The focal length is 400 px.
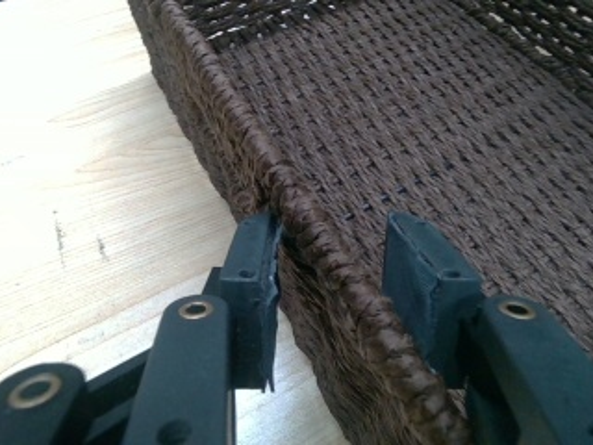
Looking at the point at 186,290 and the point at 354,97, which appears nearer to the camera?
the point at 186,290

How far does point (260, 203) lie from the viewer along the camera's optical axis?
12.9cm

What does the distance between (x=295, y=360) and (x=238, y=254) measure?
0.12m

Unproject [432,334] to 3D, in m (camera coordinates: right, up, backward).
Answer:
(0.026, -0.022, -0.077)

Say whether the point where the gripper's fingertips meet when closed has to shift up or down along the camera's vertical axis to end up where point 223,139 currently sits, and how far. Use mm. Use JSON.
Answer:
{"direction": "up", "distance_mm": 41}

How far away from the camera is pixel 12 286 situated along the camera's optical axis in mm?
208

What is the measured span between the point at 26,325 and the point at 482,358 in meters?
0.21

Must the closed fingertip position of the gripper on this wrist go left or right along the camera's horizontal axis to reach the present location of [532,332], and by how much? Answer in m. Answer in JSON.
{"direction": "right", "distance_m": 0.030}

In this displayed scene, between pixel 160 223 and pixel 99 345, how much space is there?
7.2cm

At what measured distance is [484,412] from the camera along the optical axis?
6.4 cm

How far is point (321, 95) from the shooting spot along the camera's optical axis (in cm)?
27.2

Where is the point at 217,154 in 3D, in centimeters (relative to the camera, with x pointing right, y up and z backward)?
(-3.7, 3.1, -18.6)

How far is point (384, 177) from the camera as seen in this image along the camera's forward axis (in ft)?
0.78

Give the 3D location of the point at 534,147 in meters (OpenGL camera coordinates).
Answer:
(0.148, 0.047, -0.251)

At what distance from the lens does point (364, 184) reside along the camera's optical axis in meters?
0.23

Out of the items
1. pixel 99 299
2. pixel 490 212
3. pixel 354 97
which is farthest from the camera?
pixel 354 97

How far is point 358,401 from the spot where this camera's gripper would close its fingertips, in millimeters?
41

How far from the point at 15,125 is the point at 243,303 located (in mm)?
282

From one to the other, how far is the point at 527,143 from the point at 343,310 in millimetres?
226

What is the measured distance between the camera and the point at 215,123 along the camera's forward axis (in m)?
0.16

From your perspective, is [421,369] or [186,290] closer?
[421,369]

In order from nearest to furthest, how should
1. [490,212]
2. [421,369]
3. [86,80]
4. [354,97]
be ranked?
[421,369]
[490,212]
[354,97]
[86,80]

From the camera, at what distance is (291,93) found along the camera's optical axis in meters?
0.27

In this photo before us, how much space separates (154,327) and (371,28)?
10.46 inches

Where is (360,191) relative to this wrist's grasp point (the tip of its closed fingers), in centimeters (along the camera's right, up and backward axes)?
(2.9, 2.5, -11.6)

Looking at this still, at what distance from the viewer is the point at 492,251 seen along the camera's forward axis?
21.2cm

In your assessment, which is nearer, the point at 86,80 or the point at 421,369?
the point at 421,369
